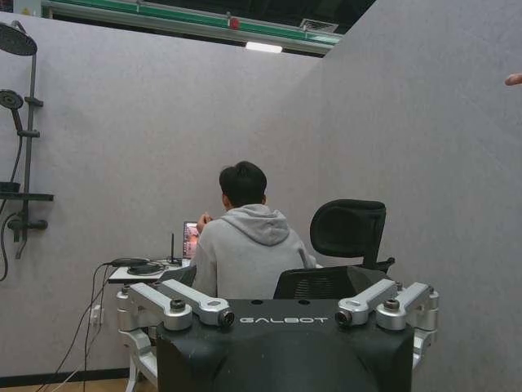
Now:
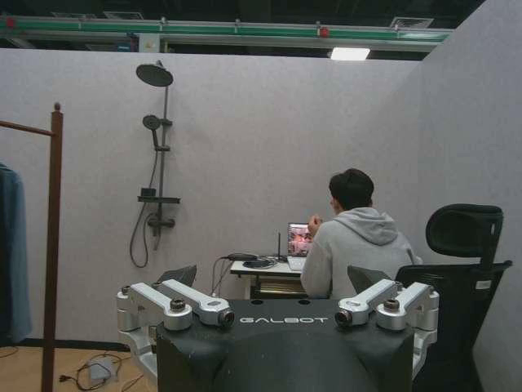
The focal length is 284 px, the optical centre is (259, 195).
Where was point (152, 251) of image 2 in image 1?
[13, 259]
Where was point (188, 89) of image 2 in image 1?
[63, 63]
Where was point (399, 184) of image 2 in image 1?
[300, 180]
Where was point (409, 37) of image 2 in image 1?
[316, 39]
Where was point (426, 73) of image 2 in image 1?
[324, 70]
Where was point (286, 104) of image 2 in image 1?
[184, 92]
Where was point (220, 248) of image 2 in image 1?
[103, 253]
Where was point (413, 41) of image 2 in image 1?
[319, 43]
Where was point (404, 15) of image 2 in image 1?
[312, 17]
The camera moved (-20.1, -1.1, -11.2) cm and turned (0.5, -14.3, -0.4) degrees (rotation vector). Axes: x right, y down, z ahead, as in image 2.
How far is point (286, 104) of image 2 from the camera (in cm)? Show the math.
In image 1: (184, 92)
Lens distortion: small
With the camera's turn undone = (184, 92) rotated by (-0.5, 14.3, 0.4) degrees = (257, 98)
Shift in x = 257 − 286 = -29 px
Pixels from centre = 257 − 259 = -2 px
Depth = (focal length × move right − pixels from centre × move ahead) ÷ shift = (284 × (-20.1) − (-2) × (-11.2)) ÷ (-29) = (-5708.4 − 22.4) ÷ (-29) = -5730.8 ÷ (-29) = 197.6 cm
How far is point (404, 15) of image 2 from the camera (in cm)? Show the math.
In image 1: (312, 17)
Lens distortion: small
With the camera's turn undone = (312, 17) rotated by (-0.5, 14.3, 0.4) degrees = (391, 6)
Shift in x = 391 − 404 = -13 px
Pixels from centre = 391 − 259 = 132 px
Depth = (focal length × move right − pixels from centre × move ahead) ÷ shift = (284 × (-20.1) − 132 × (-11.2)) ÷ (-13) = (-5708.4 − (-1478.4)) ÷ (-13) = -4230 ÷ (-13) = 325.4 cm
